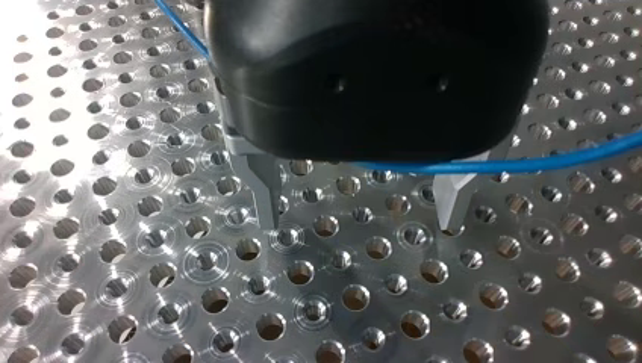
camera range to the shiny perforated table at <150, 256> = 6.1 inches.
depth reading for the spot at pixel <217, 310> = 6.1 inches.
the spot at pixel <344, 341> depth (from camera) = 5.6 inches.
the spot at pixel <47, 88> depth value = 7.8 inches.
